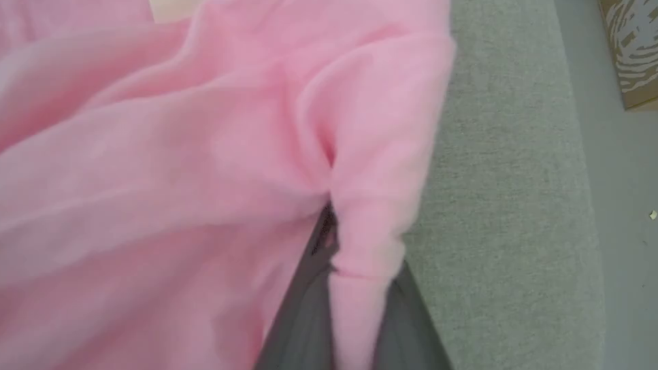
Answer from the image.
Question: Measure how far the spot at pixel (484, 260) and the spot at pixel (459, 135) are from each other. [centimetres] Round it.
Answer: 6 cm

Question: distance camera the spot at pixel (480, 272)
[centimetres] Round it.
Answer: 16 cm

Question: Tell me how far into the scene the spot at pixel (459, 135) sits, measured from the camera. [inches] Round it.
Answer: 6 in

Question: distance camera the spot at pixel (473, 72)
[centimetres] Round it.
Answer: 17 cm

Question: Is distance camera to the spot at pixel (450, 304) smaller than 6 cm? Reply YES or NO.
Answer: NO

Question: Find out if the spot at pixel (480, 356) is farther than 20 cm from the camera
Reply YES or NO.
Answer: NO

